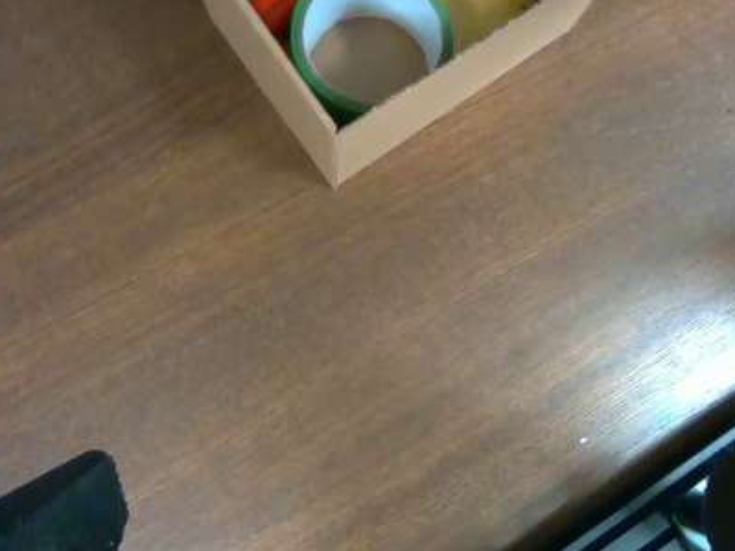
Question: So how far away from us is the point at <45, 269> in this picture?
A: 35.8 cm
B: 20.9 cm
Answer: A

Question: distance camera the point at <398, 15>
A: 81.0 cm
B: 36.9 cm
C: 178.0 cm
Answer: B

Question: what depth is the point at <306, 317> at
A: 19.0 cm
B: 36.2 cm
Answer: B

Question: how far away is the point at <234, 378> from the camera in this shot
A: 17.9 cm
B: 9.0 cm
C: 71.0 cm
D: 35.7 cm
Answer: D

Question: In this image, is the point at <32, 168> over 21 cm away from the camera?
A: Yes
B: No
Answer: A

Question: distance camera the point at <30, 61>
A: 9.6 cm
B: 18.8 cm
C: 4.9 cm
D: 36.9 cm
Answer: D

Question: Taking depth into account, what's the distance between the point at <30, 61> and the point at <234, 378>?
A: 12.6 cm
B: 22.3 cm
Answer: B

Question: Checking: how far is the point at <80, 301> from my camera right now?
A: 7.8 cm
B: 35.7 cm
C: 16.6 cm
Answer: B

